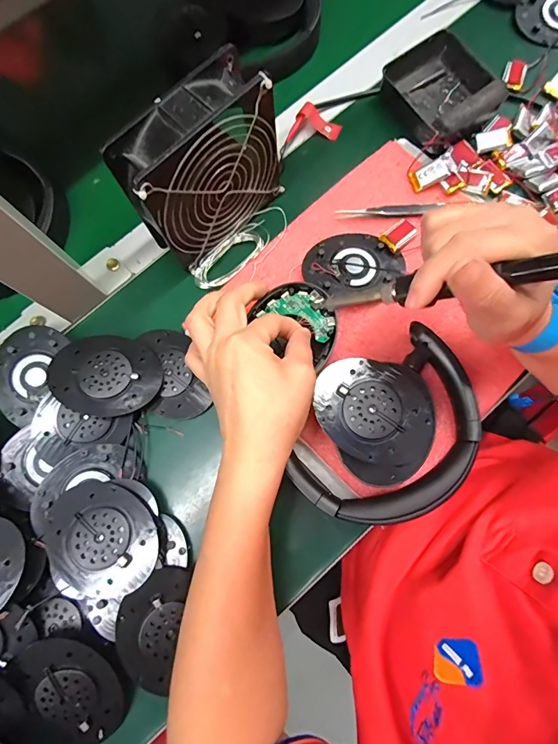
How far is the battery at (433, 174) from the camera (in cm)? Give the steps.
Edges: (408, 180), (452, 161)
Actual span ~ 4.3 cm
Apparent span = sqrt((452 - 408)**2 + (180 - 161)**2) = 48 px
Focal length ~ 390 px
Depth = focal length * actual span / apparent span = 390 * 4.3 / 48 = 34.9 cm
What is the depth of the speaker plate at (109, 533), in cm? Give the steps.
Edges: (97, 480), (97, 599)
Actual span ~ 8.8 cm
Apparent span = 599 - 480 = 119 px
Depth = focal length * actual span / apparent span = 390 * 8.8 / 119 = 28.8 cm
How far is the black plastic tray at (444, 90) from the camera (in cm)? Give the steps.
Edges: (399, 123), (478, 61)
Actual span ~ 9.6 cm
Apparent span = sqrt((478 - 399)**2 + (123 - 61)**2) = 100 px
Depth = focal length * actual span / apparent span = 390 * 9.6 / 100 = 37.4 cm
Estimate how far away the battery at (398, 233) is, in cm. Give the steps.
Edges: (387, 246), (411, 222)
Actual span ~ 3.0 cm
Apparent span = sqrt((411 - 387)**2 + (246 - 222)**2) = 34 px
Depth = focal length * actual span / apparent span = 390 * 3.0 / 34 = 34.4 cm
